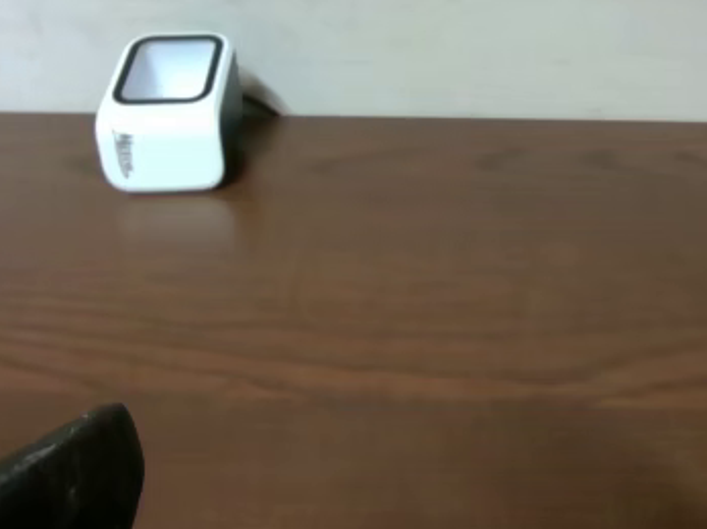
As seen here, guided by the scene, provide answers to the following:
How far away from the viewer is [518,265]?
1.302ft

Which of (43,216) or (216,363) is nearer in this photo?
(216,363)

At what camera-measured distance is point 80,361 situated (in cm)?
36.8

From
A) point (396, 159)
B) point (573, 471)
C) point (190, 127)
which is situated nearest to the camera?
point (573, 471)

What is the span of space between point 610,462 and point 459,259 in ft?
0.541

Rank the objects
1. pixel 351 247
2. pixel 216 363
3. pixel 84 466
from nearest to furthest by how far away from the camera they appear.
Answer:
1. pixel 84 466
2. pixel 216 363
3. pixel 351 247

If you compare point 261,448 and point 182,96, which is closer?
point 261,448

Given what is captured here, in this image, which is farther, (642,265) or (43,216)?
(43,216)

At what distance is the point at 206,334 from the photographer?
1.226 feet

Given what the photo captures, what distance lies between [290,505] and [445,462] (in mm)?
65

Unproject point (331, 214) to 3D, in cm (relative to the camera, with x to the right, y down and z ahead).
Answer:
(-1.4, -3.5, 46.5)

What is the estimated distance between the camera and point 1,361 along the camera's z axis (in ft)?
1.231

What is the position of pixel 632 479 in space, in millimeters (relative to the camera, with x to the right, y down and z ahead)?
(117, 90, 267)

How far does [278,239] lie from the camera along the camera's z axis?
446mm

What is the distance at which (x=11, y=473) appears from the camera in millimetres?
82

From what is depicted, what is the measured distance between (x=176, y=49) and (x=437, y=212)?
0.238 meters

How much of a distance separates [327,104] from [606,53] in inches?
9.77

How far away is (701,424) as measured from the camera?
28.4cm

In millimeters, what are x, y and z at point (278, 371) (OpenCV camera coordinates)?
(-36, 53, 345)

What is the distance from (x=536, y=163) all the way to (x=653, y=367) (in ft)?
0.752

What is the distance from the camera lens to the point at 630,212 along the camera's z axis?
433mm

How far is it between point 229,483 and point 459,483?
9.6 cm

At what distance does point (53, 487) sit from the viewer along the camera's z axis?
0.083 meters
